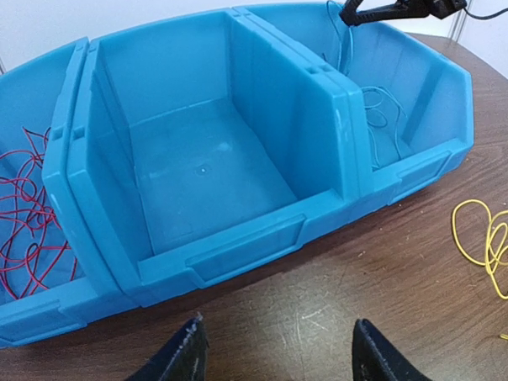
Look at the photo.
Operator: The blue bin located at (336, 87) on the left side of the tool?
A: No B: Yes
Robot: A
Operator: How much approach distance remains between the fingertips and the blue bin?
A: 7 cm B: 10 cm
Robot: B
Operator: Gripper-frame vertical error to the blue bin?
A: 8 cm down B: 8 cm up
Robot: B
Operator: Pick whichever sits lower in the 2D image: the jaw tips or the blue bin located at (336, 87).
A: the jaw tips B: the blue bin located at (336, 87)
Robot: A
